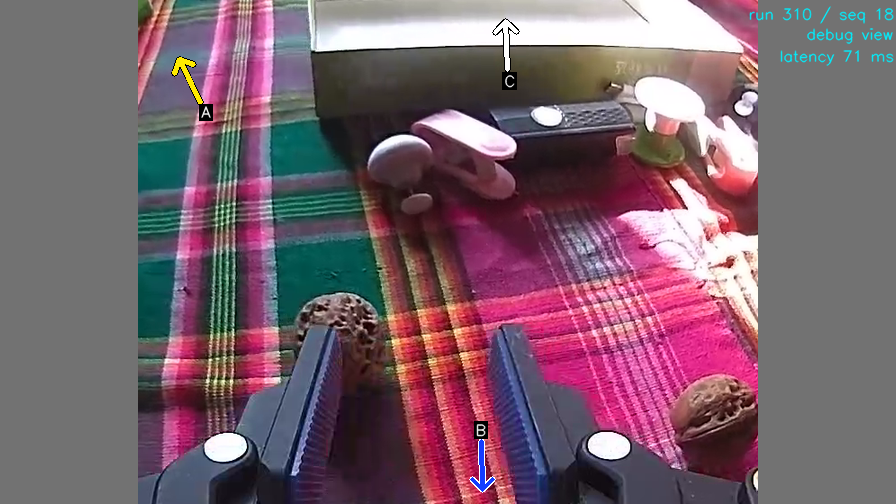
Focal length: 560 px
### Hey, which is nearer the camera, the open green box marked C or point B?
point B

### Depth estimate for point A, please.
29.0 centimeters

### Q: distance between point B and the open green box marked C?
29.4 centimeters

